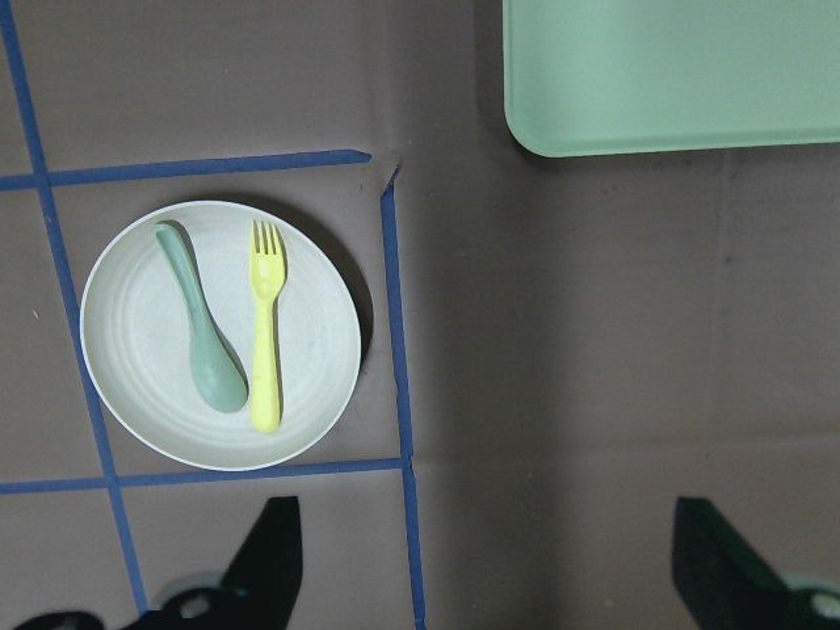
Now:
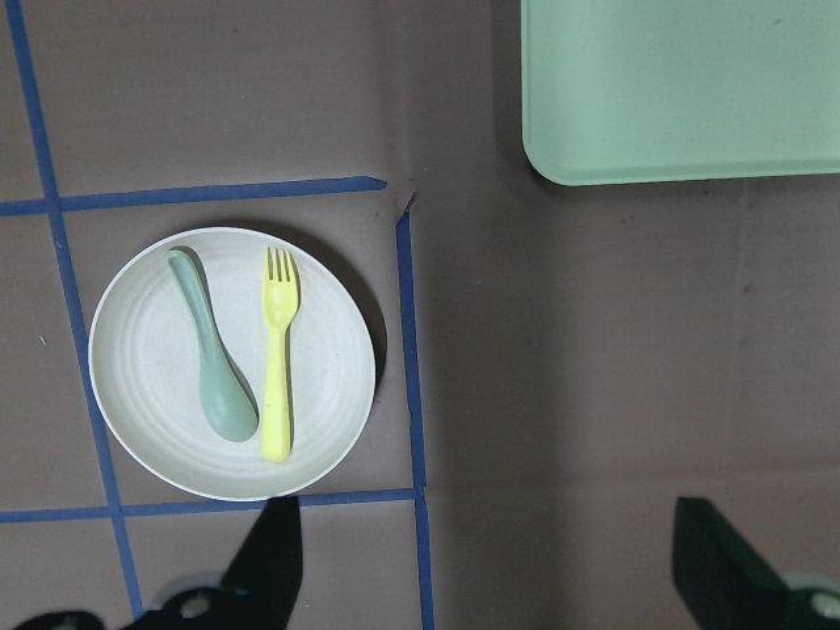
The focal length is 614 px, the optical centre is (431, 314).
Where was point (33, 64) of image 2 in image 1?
[19, 40]
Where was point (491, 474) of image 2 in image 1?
[477, 443]
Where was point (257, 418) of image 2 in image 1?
[247, 389]
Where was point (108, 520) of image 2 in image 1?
[104, 491]
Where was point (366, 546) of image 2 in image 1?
[356, 515]
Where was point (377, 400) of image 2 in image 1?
[363, 372]
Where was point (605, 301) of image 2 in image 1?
[588, 272]
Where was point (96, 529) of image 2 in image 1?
[93, 500]
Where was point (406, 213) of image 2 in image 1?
[390, 185]
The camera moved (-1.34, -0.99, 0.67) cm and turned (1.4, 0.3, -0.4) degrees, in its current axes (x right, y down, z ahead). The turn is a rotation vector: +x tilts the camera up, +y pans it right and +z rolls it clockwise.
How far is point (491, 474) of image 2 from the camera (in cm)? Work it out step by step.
Match in image 1: (477, 443)
Lens distortion: small
Without the rotation = (477, 443) rotated by (-1.4, -0.3, 0.4) degrees = (473, 459)
Parallax in x = 473 - 491 = -18 px
Pixels from centre = 473 - 431 = 42 px
Depth = (focal length * move right - pixels from centre * move ahead) / parallax = (614 * (-1.34) - 42 * 0.67) / (-18) = (-822.76 - 28.14) / (-18) = -850.9 / (-18) = 47.3 cm
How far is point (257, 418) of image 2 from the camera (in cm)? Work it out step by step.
Match in image 1: (247, 389)
Lens distortion: small
Without the rotation = (247, 389) rotated by (-1.4, -0.3, 0.4) degrees = (242, 403)
Parallax in x = 242 - 257 = -15 px
Pixels from centre = 242 - 431 = -189 px
Depth = (focal length * move right - pixels from centre * move ahead) / parallax = (614 * (-1.34) - (-189) * 0.67) / (-15) = (-822.76 - (-126.63)) / (-15) = -696.13 / (-15) = 46.4 cm
